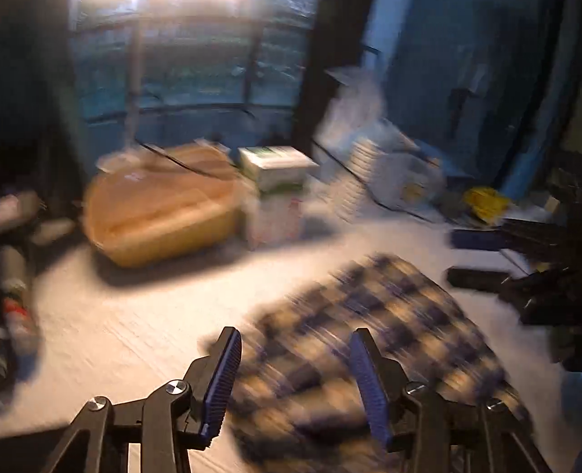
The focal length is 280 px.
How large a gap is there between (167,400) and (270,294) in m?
0.21

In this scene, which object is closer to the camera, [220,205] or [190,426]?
[190,426]

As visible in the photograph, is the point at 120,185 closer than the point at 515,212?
Yes

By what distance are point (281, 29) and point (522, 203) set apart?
53.9 centimetres

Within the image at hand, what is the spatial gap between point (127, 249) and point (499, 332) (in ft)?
1.50

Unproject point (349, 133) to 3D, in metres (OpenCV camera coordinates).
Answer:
(0.079, -0.144, 0.362)

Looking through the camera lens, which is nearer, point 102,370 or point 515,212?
point 102,370

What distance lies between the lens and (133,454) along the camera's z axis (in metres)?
0.13

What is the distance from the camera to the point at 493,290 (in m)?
0.16

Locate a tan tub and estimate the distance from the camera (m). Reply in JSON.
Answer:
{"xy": [162, 214], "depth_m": 0.249}

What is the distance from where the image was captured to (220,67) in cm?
32.0

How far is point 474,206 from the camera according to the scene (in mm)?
467

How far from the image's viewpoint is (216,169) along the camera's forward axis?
0.29 meters

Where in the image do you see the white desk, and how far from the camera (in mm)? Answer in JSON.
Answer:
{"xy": [153, 327], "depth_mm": 218}

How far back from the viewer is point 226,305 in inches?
10.06

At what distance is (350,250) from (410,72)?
212.0 centimetres

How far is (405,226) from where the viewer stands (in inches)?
16.97

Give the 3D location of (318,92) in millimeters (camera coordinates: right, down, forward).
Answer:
(44, -239, 413)

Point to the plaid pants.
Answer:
[370,327]

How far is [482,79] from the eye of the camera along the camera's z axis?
1194mm

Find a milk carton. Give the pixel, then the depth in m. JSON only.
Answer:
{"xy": [276, 191], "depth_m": 0.290}
